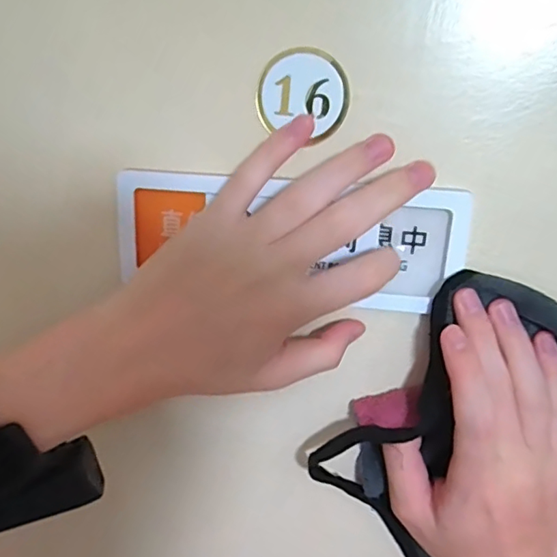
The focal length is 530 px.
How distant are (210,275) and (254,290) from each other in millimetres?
26

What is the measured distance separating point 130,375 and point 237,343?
0.180ft

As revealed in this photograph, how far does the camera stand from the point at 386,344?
315 mm

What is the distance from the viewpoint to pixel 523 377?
27.9cm

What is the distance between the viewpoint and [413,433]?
0.945 feet

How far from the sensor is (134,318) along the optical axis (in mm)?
263

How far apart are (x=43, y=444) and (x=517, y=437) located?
238mm

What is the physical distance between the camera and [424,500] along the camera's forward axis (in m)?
0.299

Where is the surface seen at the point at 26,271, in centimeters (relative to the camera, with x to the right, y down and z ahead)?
(-26.1, -0.7, 55.0)

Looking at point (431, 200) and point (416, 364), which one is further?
point (416, 364)

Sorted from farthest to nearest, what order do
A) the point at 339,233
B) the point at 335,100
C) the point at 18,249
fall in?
the point at 18,249
the point at 335,100
the point at 339,233

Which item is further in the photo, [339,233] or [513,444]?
[513,444]

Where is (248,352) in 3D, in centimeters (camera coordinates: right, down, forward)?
(-1.5, 3.7, 26.2)

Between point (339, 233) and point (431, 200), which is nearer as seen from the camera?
point (339, 233)

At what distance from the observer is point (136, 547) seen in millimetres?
427

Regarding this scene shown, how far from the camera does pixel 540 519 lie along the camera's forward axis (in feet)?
0.941

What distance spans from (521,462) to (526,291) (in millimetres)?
90

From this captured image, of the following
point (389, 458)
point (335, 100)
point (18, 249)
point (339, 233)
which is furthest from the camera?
point (18, 249)

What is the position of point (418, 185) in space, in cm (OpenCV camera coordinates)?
(6.5, -4.4, 24.9)

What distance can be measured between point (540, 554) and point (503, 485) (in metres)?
0.062

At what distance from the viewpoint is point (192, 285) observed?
26.4 centimetres

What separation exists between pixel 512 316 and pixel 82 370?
22.3 cm

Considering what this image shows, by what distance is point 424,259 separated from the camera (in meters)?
0.295
